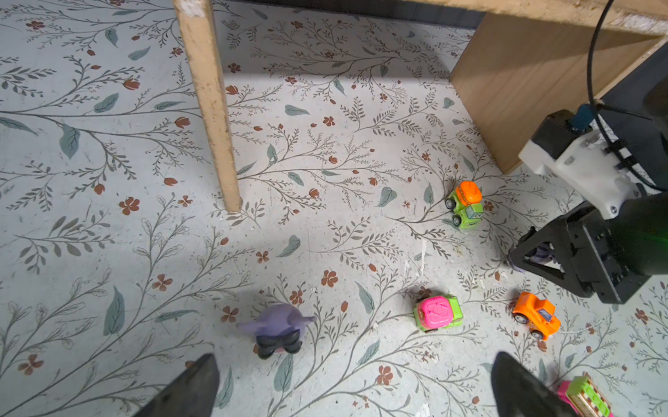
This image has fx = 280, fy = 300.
3D distance between the spot at (99, 125) and the spot at (448, 338): 16 in
the spot at (392, 365) vs the spot at (242, 210) nearer: the spot at (392, 365)
the spot at (448, 338) distance from viewpoint: 11 in
